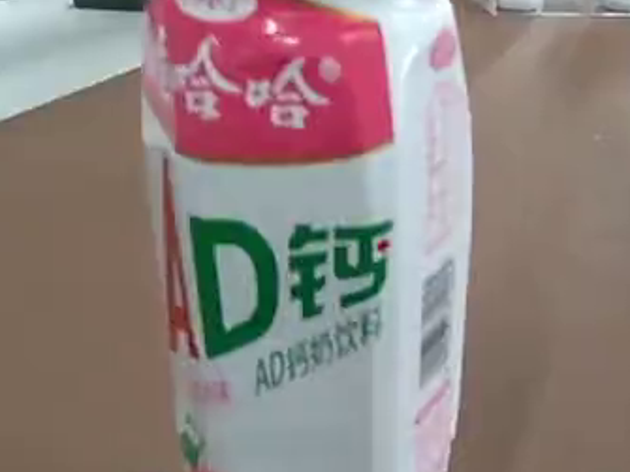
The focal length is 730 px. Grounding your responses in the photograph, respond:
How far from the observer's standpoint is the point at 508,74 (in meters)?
0.617

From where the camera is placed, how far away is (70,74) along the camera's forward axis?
0.632m

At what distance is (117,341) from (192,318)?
17.7 cm

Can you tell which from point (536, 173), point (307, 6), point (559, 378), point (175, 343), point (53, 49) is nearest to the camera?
point (307, 6)

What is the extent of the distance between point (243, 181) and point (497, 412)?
17.2 cm

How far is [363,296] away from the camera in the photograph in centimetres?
12.6

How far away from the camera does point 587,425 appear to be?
0.805 feet

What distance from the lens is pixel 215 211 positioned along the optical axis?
0.122 m

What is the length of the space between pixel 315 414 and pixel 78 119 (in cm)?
43.8

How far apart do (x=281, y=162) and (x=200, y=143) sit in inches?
0.52

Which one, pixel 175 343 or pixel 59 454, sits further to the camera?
pixel 59 454

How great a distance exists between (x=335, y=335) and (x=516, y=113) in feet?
1.431

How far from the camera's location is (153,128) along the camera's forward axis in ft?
0.417

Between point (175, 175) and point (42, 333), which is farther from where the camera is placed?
point (42, 333)

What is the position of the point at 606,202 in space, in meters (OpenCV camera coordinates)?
(0.166, -0.020, 0.398)

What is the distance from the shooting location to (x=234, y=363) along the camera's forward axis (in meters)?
0.135

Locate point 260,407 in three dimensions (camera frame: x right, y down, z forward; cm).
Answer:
(-1.0, 3.2, 13.8)

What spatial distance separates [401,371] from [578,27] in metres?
0.724

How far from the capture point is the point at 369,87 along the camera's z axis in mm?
112

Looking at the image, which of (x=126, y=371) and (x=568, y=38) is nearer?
(x=126, y=371)

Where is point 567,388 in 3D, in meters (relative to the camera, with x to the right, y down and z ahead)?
(0.094, 0.057, 0.263)

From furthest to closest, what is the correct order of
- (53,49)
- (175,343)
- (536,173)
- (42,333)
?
(53,49) > (536,173) > (42,333) > (175,343)

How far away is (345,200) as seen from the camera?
0.117 metres
